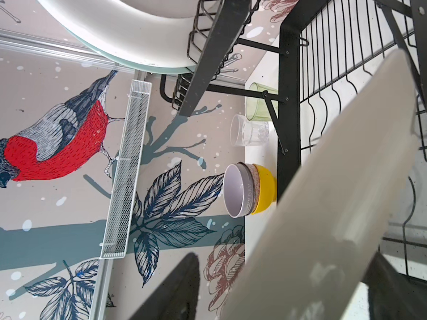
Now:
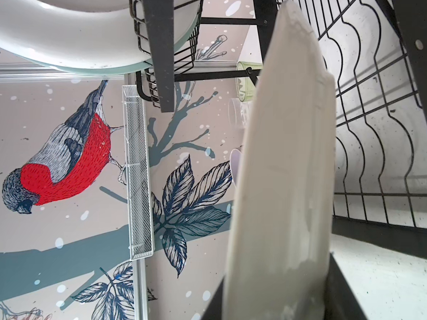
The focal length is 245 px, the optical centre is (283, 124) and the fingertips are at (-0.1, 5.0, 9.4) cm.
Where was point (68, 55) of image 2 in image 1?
[122, 47]
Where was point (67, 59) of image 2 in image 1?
[120, 50]
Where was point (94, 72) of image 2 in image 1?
[135, 66]
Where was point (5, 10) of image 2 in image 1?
out of view
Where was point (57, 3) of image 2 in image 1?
[126, 1]
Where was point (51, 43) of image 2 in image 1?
[111, 32]
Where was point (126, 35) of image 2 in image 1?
[178, 41]
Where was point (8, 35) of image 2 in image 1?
[77, 18]
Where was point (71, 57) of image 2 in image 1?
[124, 49]
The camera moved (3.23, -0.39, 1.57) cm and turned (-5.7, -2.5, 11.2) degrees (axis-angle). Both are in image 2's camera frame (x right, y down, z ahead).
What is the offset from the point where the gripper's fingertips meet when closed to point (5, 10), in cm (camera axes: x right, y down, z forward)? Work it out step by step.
In image 1: out of view, so can't triangulate
Depth by eye ~ 17.7 cm
Right of the camera ~ -20.2 cm
Down from the camera ~ -7.8 cm
Offset = (right, down, depth) - fingertips = (-20.2, -7.8, 17.7) - (-0.1, 5.0, 9.4) = (-20.1, -12.8, 8.3) cm
If I closed now, would that point be between the fingertips? no
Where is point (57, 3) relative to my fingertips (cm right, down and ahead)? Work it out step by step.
In image 1: (126, 1)
Lens distortion: small
With the camera's turn undone = (126, 1) rotated by (5.7, 2.5, -11.2) degrees = (110, 7)
Parallax in x = 110 - 57 = 53 px
Pixels from centre = 110 - 283 = -173 px
Depth = (focal length * move right - pixels from centre * move ahead) / parallax = (245 * 3.23 - (-173) * 1.57) / 53 = (791.35 - (-271.61)) / 53 = 1062.96 / 53 = 20.1 cm
Right of the camera ~ -18.7 cm
Down from the camera ~ -9.3 cm
Offset = (right, down, depth) - fingertips = (-18.7, -9.3, 20.1) - (-0.1, 5.0, 9.4) = (-18.6, -14.3, 10.7) cm
If I closed now, would that point be between the fingertips? no
